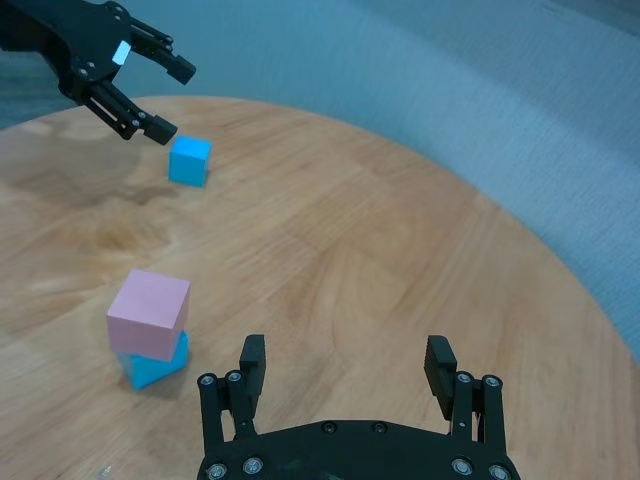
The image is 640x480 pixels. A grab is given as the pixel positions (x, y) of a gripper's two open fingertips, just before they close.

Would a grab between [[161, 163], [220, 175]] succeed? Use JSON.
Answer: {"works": true}

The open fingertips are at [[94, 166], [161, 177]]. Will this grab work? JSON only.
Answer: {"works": false, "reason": "finger_hits_object"}

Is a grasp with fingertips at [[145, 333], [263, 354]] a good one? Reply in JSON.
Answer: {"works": false, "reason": "finger_hits_object"}

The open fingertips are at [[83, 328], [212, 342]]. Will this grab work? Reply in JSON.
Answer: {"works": true}

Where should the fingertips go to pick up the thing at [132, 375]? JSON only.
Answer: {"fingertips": [[98, 325], [200, 344]]}

